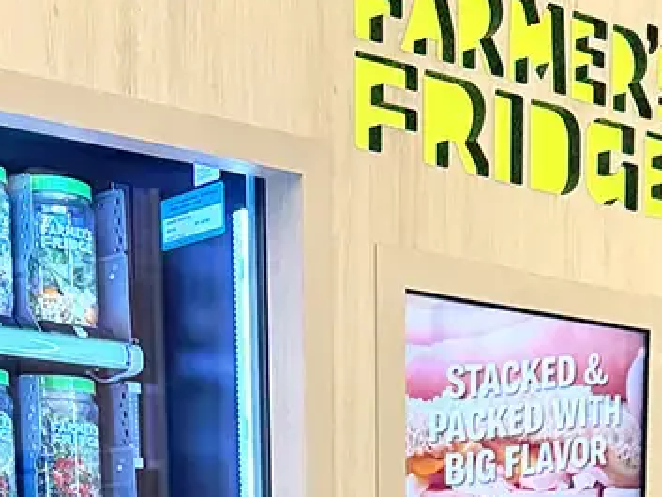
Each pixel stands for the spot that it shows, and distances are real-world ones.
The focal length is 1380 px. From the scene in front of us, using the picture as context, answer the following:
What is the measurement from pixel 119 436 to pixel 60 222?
310 millimetres

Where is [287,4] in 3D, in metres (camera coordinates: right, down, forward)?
(-0.05, -0.32, 1.86)

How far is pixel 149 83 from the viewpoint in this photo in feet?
5.71

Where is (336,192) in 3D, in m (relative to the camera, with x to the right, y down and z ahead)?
(0.01, -0.08, 1.93)

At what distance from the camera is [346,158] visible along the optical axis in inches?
76.4

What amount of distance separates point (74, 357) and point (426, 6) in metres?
0.70

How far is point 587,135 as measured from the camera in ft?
7.41

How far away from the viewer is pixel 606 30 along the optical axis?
2256 mm

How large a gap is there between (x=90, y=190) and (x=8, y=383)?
0.98 ft

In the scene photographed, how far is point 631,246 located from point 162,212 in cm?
82

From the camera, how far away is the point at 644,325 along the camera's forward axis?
7.66ft

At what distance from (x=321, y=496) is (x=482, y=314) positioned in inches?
16.1

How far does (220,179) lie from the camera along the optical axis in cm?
194

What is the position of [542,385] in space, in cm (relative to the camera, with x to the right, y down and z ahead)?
(34, 22, 219)

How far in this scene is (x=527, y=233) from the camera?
7.12ft

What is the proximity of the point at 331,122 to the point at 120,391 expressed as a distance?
47 centimetres

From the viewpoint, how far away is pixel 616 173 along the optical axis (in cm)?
230

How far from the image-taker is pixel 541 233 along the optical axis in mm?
2189
